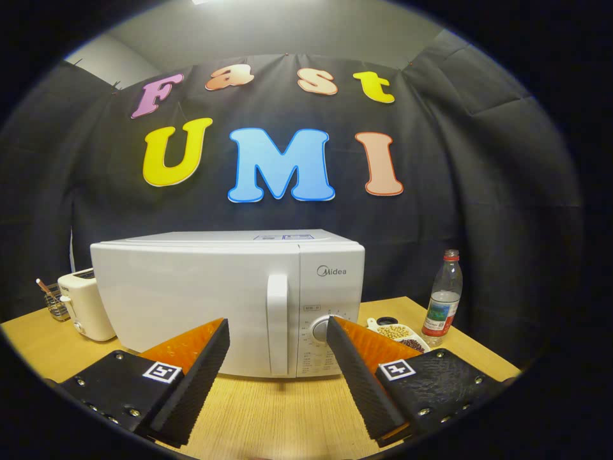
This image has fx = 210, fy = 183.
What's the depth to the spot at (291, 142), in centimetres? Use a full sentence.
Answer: The distance from the camera to the spot at (291, 142) is 66.9 centimetres.
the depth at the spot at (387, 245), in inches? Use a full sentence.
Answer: Along the camera's viewing axis, the spot at (387, 245) is 26.8 inches out.
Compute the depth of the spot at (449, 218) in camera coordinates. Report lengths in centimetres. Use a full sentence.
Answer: In camera coordinates, the spot at (449, 218) has a depth of 67.8 centimetres.
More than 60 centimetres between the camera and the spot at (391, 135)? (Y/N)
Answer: Y
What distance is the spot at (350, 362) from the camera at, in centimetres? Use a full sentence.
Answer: The distance from the camera to the spot at (350, 362) is 9.1 centimetres.
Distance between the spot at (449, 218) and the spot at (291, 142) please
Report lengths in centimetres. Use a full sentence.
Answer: The segment joining the spot at (449, 218) and the spot at (291, 142) has a length of 66.9 centimetres.
